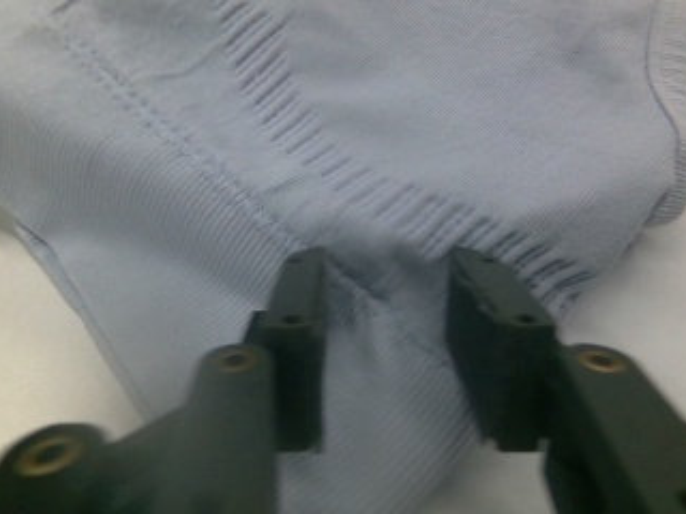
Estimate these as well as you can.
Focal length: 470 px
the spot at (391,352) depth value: 9 centimeters
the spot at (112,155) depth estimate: 12 centimeters
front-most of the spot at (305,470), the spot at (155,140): the spot at (305,470)
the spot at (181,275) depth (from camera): 11 centimeters
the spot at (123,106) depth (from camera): 13 centimeters
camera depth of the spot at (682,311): 12 centimeters
